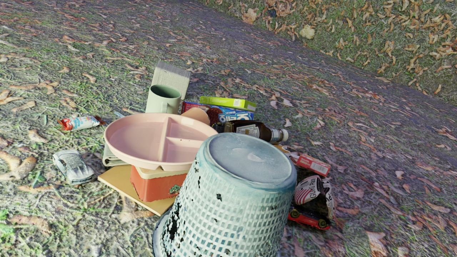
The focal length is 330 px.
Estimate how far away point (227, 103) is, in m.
0.998
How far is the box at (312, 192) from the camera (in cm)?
72.3
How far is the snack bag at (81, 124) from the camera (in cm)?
76.8
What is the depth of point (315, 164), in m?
0.819
